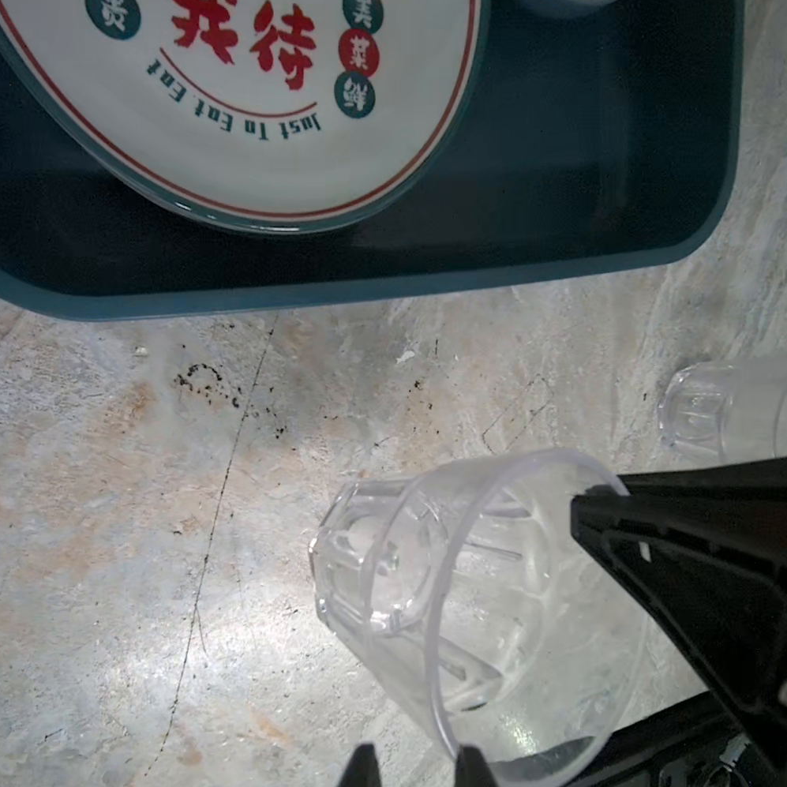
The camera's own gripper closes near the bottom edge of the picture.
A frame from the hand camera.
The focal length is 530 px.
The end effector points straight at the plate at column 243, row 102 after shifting 0.068 m left and 0.115 m up.
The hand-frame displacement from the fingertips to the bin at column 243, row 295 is 0.060 m left, 0.053 m up and 0.138 m forward.
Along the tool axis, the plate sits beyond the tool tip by 0.201 m.
